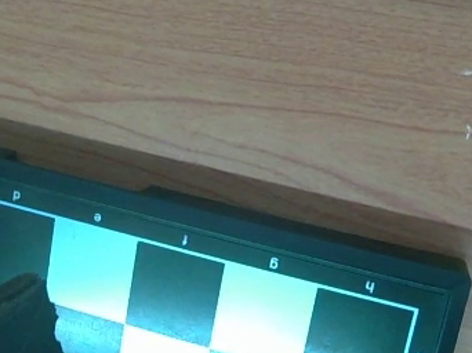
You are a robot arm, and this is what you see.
Q: How far should I advance the hand so its fingertips are level with the board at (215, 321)?
A: 0.064 m
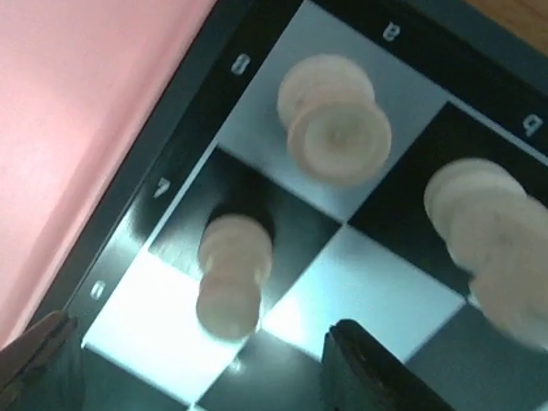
Q: How far should I advance the hand so its fingertips are level with the board at (183, 402)?
A: 0.020 m
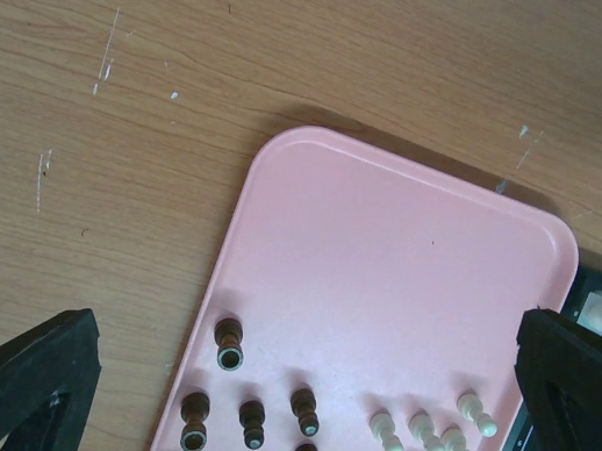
Q: How far should I advance the hand so its fingertips are level with the pink tray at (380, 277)?
A: 0.155 m
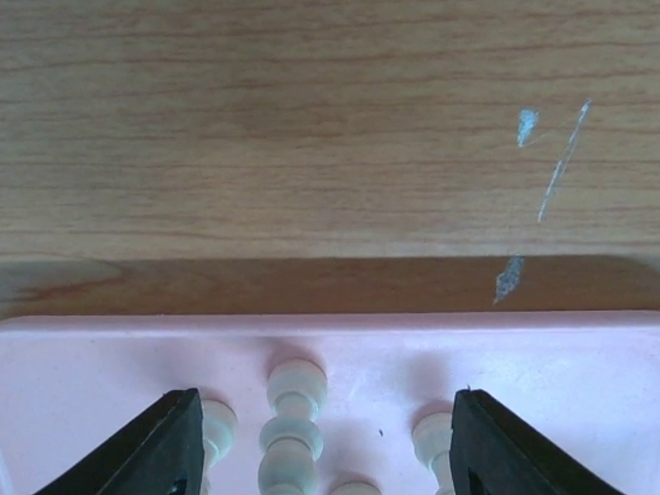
Q: How far should I advance the hand so its fingertips are level with the pink tray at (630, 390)?
A: 0.034 m
